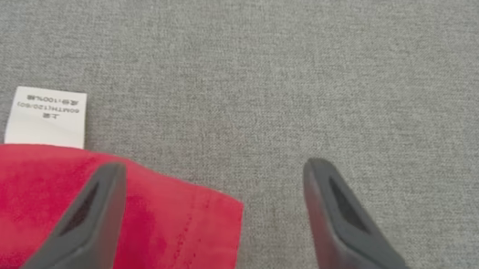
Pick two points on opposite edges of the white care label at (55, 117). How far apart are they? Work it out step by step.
Physical span ≈ 2.7 cm
Opposite edges: (10, 114), (83, 119)
Span in the image = √((83 - 10)² + (119 - 114)²) = 73 px
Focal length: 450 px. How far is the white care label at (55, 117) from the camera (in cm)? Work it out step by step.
Distance from the camera = focal length · physical span / span in the image = 450 · 2.7 / 73 = 16.6 cm
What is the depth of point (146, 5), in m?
0.216
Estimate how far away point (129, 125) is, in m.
0.182
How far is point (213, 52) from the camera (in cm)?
20.4
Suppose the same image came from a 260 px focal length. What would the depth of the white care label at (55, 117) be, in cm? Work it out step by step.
Distance from the camera = focal length · physical span / span in the image = 260 · 2.7 / 73 = 9.6 cm
